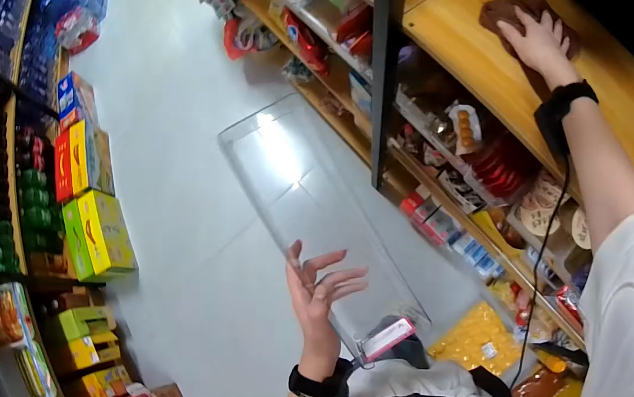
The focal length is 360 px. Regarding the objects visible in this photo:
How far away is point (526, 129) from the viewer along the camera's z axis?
0.397 meters

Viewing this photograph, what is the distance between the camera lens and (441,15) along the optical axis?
0.440 metres

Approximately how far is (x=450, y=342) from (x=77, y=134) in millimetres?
1720

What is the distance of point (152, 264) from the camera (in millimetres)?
1302

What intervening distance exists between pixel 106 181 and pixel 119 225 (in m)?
0.229

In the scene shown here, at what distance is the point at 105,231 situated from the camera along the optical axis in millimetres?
1264

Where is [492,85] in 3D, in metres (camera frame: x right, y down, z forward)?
(0.224, -0.144, 0.411)

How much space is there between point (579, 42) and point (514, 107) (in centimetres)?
18.6

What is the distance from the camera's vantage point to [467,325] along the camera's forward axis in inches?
45.48

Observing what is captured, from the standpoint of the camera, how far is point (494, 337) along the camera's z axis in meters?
1.139

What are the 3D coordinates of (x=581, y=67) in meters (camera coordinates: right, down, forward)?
(0.379, -0.184, 0.395)

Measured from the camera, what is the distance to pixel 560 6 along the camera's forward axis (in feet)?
1.385

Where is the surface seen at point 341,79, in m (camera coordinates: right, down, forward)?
(0.064, -0.326, 0.957)

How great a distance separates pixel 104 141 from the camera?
1.507m

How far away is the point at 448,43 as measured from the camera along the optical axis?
429 millimetres

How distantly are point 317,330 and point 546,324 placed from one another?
0.933 m
